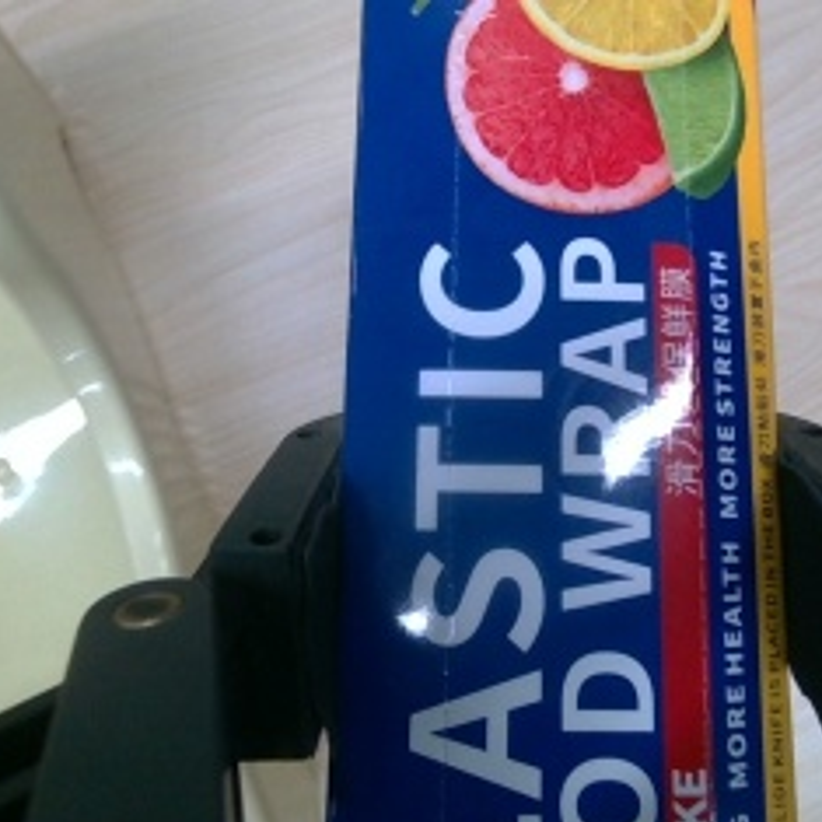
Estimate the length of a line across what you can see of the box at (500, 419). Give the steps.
Real span ≈ 5.1 cm
Opposite edges: (344, 419), (774, 419)
Apparent span = 774 − 344 = 430 px
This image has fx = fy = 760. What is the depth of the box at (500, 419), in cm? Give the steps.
Depth = focal length × real span / apparent span = 760 × 5.1 / 430 = 9.0 cm
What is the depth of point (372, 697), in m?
0.08
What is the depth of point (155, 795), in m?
0.05
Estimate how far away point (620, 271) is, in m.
0.09
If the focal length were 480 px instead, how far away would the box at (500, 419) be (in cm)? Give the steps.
Depth = focal length × real span / apparent span = 480 × 5.1 / 430 = 5.7 cm
